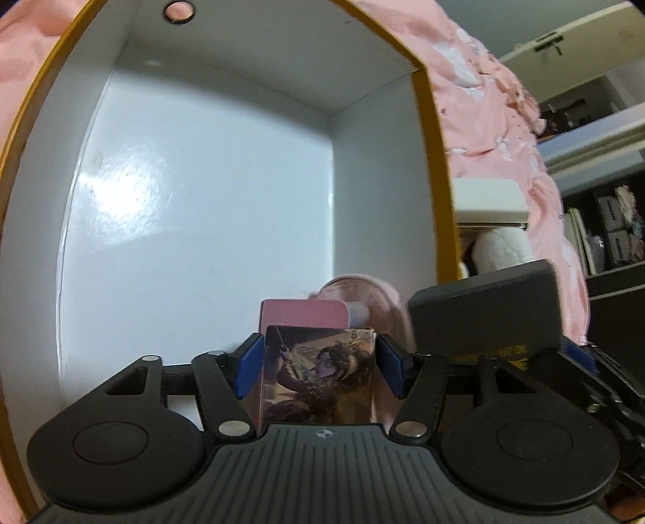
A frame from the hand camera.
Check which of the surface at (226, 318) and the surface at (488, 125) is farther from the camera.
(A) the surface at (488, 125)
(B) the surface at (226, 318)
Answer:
(A)
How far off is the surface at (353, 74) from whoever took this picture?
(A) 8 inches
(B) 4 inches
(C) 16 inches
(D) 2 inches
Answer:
(A)
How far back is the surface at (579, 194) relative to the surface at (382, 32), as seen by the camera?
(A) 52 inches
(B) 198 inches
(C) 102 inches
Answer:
(A)
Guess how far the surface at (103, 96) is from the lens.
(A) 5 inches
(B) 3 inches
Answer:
(A)
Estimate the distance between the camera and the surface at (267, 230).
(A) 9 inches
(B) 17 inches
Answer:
(A)
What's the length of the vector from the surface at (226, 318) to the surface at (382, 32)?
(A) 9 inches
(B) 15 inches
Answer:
(A)
